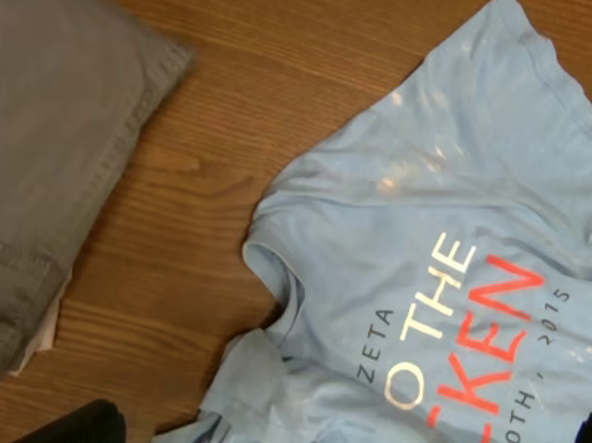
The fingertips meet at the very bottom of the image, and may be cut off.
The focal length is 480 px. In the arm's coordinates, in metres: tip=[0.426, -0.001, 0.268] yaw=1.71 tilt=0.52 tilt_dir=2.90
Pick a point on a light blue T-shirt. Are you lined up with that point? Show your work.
Light blue T-shirt: at (429, 252)
Going straight down, the gripper lands at: (277, 311)
Error right in the picture ≈ 0.119 m
Error up in the picture ≈ 0.047 m
Picture right, in the arm's axes = (cos(yaw), sin(yaw)) = (cos(1.71), sin(1.71)) = (-0.139, 0.990)
Picture up, in the arm's axes = (-sin(yaw), cos(yaw)) = (-0.990, -0.139)
Move = error right × picture right + error up × picture up = 0.119 × (-0.139, 0.990) + 0.047 × (-0.990, -0.139) = (-0.063, 0.111) m
Goal = tip + move = (0.426, -0.001) + (-0.063, 0.111) = (0.363, 0.110) m
Distance to move = √((-0.063)² + 0.111²) = 0.128 m
Lined up (within 0.02 m)? 0.128 ≥ 0.02, so no
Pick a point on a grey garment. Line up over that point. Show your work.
Grey garment: at (30, 78)
Going straight down, the gripper lands at: (277, 311)
Error right in the picture ≈ -0.142 m
Error up in the picture ≈ 0.136 m
Picture right, in the arm's axes = (cos(yaw), sin(yaw)) = (cos(1.71), sin(1.71)) = (-0.139, 0.990)
Picture up, in the arm's axes = (-sin(yaw), cos(yaw)) = (-0.990, -0.139)
Move = error right × picture right + error up × picture up = -0.142 × (-0.139, 0.990) + 0.136 × (-0.990, -0.139) = (-0.115, -0.159) m
Goal = tip + move = (0.426, -0.001) + (-0.115, -0.159) = (0.311, -0.160) m
Distance to move = √((-0.115)² + (-0.159)²) = 0.196 m
Already lined up (within 0.02 m)? 0.196 ≥ 0.02, so no
